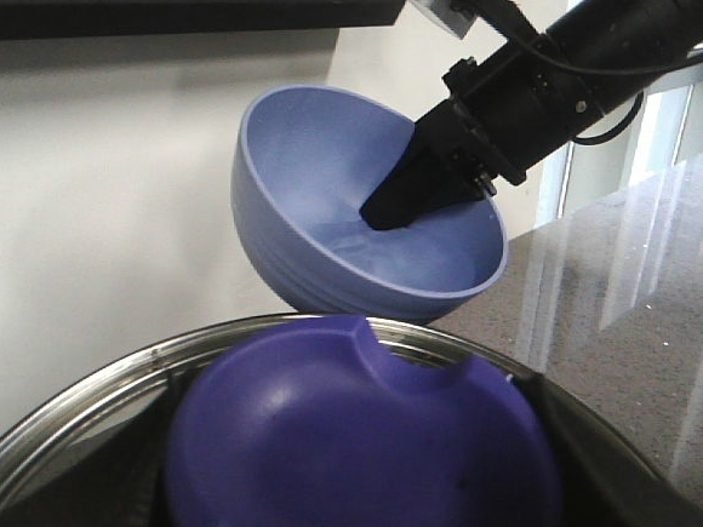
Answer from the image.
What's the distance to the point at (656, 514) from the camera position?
I'd say 6.9 cm.
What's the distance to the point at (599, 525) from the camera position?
I'd say 7.4 cm.
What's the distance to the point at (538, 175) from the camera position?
I'd say 80.9 cm.
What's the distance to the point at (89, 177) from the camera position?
I'd say 41.3 cm.
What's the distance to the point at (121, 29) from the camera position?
I'd say 33.4 cm.
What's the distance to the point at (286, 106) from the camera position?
I'd say 30.6 cm.
